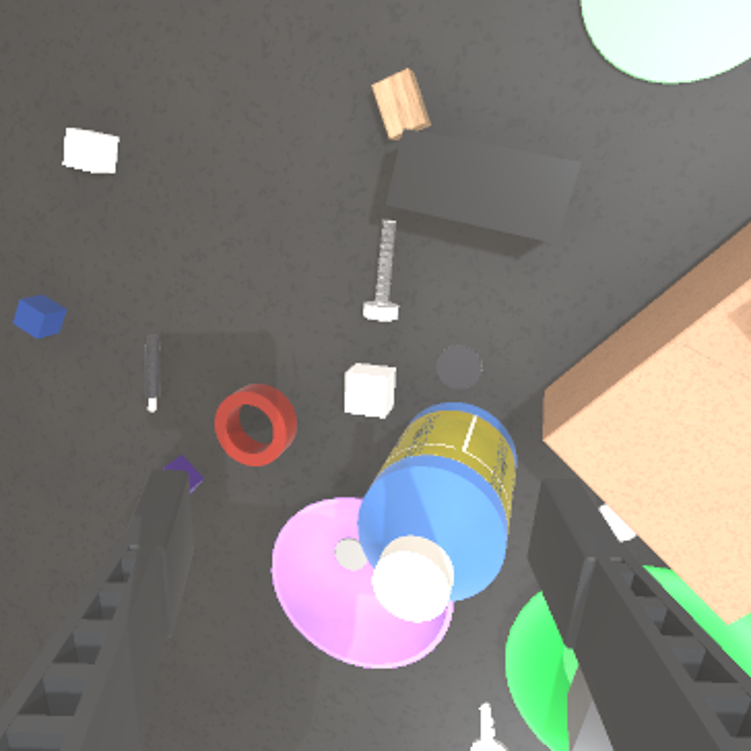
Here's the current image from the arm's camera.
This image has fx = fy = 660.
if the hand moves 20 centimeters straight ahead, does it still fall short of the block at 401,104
Yes
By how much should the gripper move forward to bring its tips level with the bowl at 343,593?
Approximately 21.9 centimeters
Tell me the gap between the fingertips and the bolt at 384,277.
Approximately 24.2 centimeters
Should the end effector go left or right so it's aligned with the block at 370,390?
Right
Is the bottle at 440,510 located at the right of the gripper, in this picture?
Yes
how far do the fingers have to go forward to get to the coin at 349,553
Approximately 22.1 centimeters
